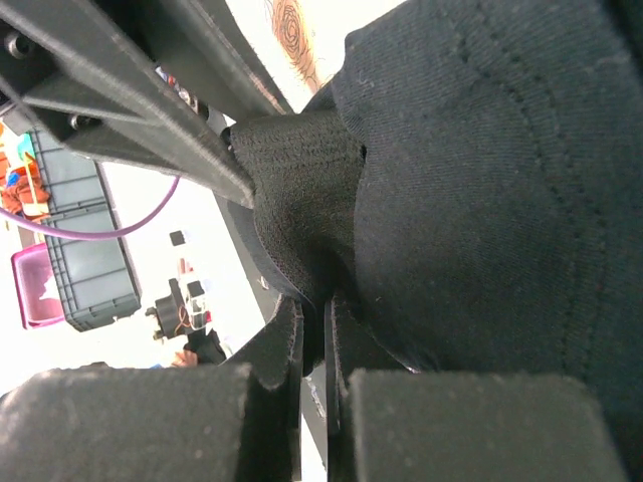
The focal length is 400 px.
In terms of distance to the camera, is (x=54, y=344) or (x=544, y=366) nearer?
(x=544, y=366)

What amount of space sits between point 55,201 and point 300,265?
2.627 metres

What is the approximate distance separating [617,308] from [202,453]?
7.0 cm

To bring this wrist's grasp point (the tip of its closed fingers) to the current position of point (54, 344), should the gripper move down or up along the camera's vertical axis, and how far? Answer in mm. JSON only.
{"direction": "down", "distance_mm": 486}

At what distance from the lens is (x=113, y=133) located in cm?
14.1

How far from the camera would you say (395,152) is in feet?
0.322

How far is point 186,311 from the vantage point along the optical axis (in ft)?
3.175

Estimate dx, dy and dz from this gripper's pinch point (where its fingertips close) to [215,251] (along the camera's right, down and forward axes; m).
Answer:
(-0.126, -0.012, 0.323)

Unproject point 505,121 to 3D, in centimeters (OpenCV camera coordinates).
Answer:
(3.3, -2.3, 7.1)

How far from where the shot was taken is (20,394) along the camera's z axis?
3.3 centimetres

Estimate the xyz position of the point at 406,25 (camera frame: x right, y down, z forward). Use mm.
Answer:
(18, -46, 81)

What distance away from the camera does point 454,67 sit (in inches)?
2.95

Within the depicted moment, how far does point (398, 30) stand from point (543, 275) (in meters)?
0.058

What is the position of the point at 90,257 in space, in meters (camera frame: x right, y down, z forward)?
(-1.326, 0.070, 2.248)

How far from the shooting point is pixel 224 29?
11.4 centimetres

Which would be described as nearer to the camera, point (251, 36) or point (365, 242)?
point (365, 242)

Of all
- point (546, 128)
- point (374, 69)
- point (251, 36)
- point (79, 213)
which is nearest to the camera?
point (546, 128)

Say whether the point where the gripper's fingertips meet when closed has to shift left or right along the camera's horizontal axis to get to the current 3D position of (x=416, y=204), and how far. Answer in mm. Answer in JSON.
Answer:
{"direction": "right", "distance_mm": 25}

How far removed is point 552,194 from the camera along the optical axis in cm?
6.9

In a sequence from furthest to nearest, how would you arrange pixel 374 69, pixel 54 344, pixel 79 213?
pixel 79 213
pixel 54 344
pixel 374 69

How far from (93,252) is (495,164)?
2578 mm

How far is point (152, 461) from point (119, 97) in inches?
4.30

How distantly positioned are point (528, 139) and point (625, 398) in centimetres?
5.0

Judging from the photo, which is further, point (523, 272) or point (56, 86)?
point (56, 86)

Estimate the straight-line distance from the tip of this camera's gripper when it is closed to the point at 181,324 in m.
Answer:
0.918

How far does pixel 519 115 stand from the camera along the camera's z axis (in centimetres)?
6.9

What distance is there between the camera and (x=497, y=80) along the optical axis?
0.069 meters
